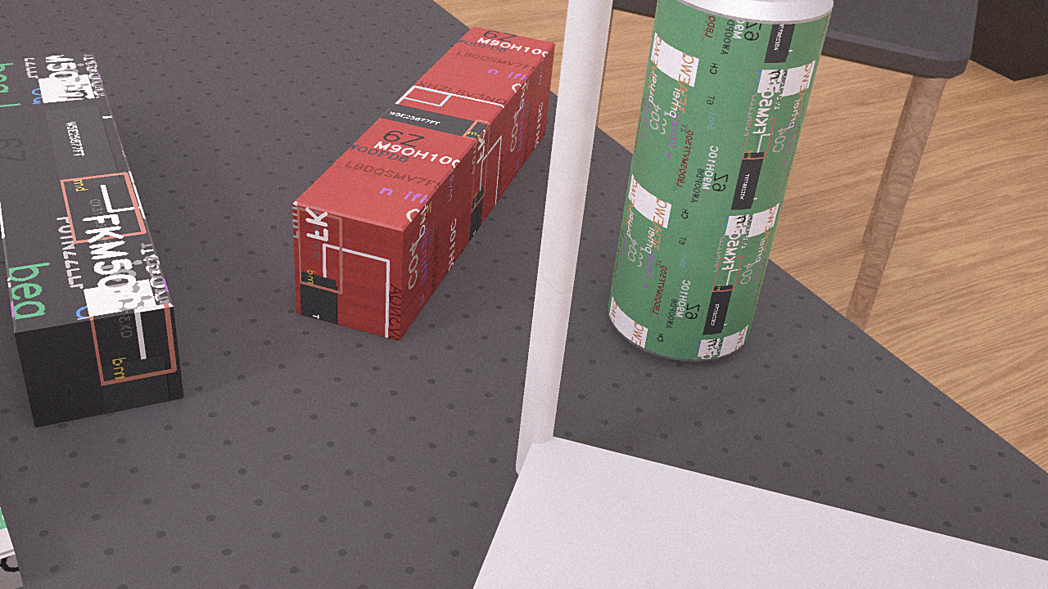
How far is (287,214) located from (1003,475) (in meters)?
0.286

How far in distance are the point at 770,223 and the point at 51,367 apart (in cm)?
23.1

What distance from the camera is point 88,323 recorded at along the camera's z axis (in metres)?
0.328

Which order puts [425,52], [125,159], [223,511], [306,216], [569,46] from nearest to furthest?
[569,46]
[223,511]
[306,216]
[125,159]
[425,52]

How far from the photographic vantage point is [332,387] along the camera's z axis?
36.9 cm

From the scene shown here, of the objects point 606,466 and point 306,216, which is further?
point 306,216

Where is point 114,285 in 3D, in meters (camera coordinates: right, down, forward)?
(-0.126, -0.003, 0.342)

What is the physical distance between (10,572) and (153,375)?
0.078 metres

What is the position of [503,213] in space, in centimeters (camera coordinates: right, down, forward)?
(-0.9, -3.4, 47.1)

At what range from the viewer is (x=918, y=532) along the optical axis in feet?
1.038

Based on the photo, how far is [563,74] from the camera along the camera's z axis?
268mm

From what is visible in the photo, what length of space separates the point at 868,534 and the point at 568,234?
0.401 ft

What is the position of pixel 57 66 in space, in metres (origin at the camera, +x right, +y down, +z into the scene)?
(-0.195, -0.095, 0.464)

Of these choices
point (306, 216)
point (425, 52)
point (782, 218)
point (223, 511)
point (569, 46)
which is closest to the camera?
point (569, 46)

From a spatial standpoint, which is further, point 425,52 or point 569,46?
point 425,52

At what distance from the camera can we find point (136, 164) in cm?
47.8

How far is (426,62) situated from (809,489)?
33.9 centimetres

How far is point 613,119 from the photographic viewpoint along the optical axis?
6.669 feet

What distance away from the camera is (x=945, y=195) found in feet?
6.229

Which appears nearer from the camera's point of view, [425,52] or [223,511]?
[223,511]

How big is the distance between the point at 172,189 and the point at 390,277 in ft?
0.456

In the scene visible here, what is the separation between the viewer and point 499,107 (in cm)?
44.7

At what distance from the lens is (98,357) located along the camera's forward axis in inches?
13.23
